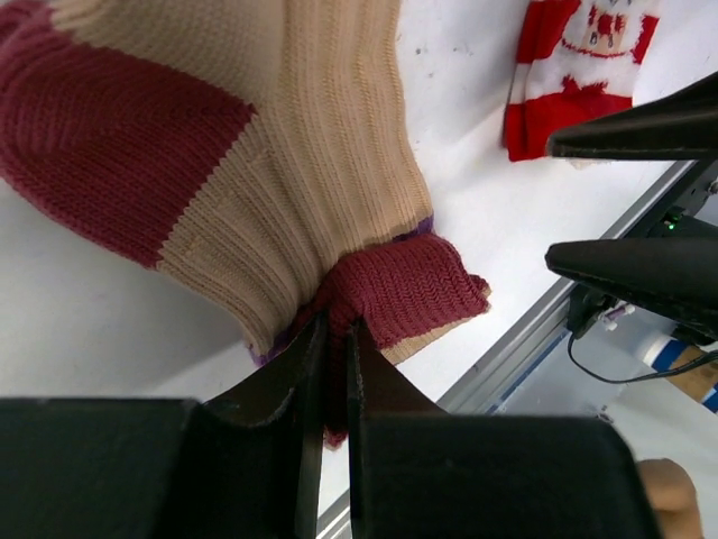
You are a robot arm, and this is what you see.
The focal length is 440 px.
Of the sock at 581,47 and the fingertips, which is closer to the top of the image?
The sock at 581,47 is closer to the top edge than the fingertips.

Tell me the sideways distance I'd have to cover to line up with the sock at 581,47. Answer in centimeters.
9.2 centimeters right, approximately.

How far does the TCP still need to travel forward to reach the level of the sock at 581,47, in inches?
3.7 inches ahead.

